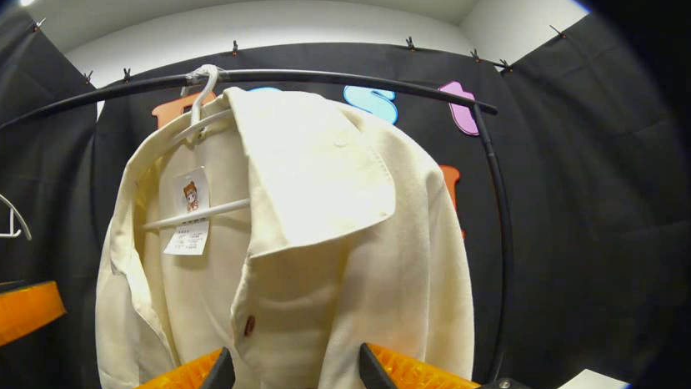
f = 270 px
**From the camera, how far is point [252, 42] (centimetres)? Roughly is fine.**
From the lens, point [252, 42] is about 114 centimetres away.

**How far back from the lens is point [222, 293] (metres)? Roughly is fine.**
From the lens, point [222, 293] is about 0.20 metres away.

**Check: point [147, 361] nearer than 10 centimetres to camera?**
No

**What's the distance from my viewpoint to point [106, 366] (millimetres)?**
Point [106, 366] lies at roughly 157 millimetres from the camera.

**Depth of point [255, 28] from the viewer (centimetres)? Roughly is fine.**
The range from the camera to point [255, 28] is 120 centimetres.

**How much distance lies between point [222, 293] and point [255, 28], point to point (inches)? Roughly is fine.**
In the real scene, point [222, 293] and point [255, 28] are separated by 63 inches, point to point.

